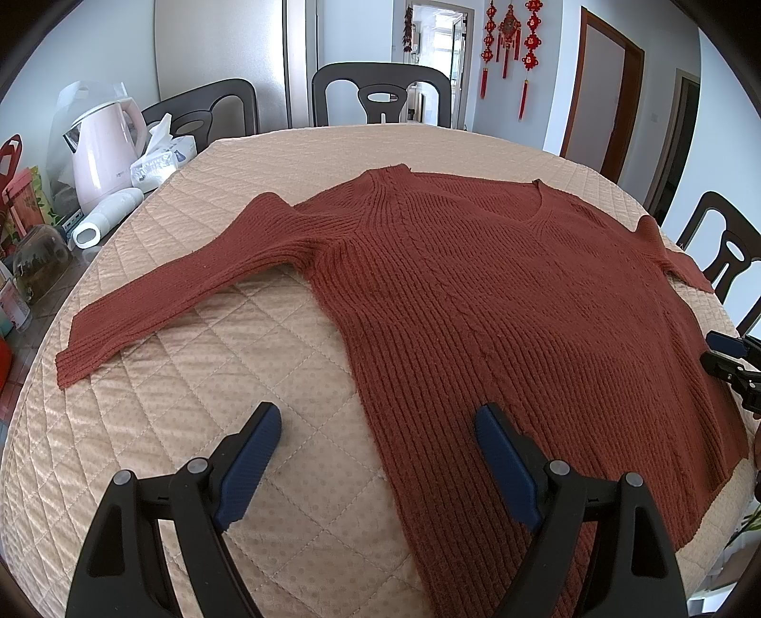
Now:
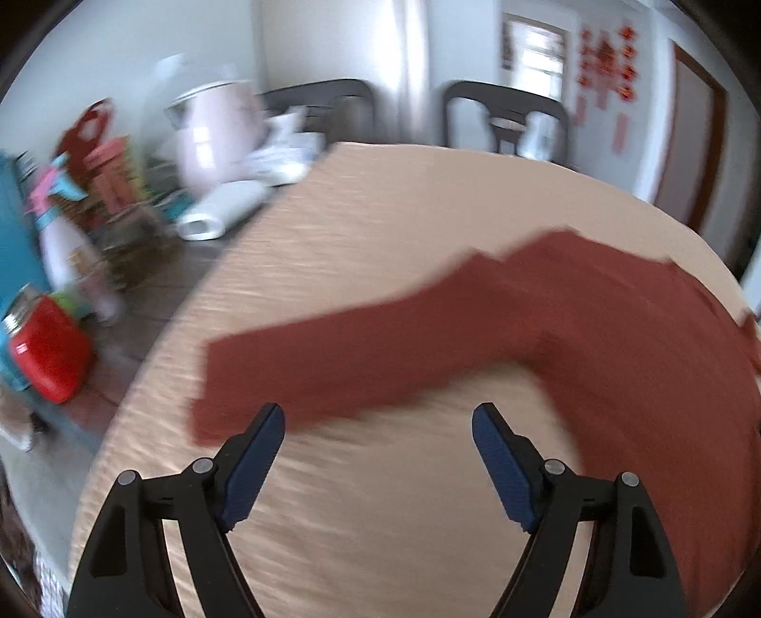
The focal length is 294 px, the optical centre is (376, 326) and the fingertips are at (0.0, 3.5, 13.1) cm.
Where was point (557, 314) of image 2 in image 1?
[337, 228]
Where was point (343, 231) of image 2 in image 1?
[191, 211]
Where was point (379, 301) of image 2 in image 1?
[191, 252]
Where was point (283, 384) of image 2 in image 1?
[114, 325]
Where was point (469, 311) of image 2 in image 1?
[244, 243]
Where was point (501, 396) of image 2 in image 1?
[268, 304]
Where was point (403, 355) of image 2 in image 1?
[185, 287]
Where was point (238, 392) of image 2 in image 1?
[88, 340]
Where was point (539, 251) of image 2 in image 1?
[348, 185]
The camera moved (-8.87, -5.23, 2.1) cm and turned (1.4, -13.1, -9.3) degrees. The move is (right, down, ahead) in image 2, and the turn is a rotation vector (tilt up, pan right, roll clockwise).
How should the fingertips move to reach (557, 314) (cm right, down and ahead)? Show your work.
Same point in image 1: (337, 228)
Lens distortion: too large to triangulate
Estimated depth ~ 16.5 cm
Right of the camera ~ 11.7 cm
Down from the camera ~ -0.8 cm
From the fingertips = (right, down, depth) - fingertips = (11.7, -0.8, 16.5) - (0.0, 3.5, 13.1) = (11.7, -4.3, 3.4) cm
Between the fingers? no
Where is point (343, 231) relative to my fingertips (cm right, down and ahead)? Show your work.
Same point in image 1: (191, 211)
Lens distortion: too large to triangulate
Estimated depth ~ 27.6 cm
Right of the camera ~ -3.2 cm
Down from the camera ~ -9.3 cm
From the fingertips = (right, down, depth) - fingertips = (-3.2, -9.3, 27.6) - (0.0, 3.5, 13.1) = (-3.2, -12.8, 14.5) cm
Between the fingers? no
